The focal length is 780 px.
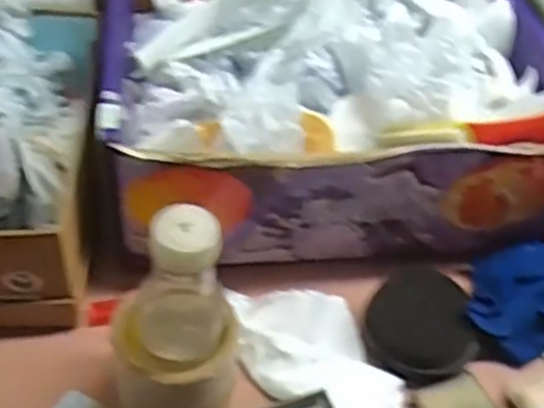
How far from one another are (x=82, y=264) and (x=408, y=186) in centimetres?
26.8

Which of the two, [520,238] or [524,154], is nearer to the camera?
[524,154]

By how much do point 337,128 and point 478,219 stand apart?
0.145m

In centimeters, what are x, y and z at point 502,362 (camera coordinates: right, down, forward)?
(19.3, 13.3, 64.9)

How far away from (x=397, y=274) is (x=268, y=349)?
5.16 inches

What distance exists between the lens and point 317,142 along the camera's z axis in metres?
0.640

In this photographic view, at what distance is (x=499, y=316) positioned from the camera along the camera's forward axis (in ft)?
2.052

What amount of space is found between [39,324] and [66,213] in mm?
100

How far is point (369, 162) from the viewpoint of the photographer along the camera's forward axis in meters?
0.605

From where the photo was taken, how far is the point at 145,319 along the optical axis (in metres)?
0.539

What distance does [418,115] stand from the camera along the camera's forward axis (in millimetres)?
653

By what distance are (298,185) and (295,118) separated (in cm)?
6.2

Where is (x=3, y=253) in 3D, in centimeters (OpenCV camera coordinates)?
(-19.8, 3.6, 58.0)

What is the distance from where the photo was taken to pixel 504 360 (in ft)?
2.115

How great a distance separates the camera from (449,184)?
0.631 metres

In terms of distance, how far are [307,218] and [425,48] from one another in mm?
199

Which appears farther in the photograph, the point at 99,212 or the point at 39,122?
the point at 39,122

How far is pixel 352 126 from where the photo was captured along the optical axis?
0.680m

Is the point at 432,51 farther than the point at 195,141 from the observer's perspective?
Yes

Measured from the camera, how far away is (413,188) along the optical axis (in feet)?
2.061

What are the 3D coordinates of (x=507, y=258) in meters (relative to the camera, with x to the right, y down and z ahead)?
(0.202, 0.047, 0.666)
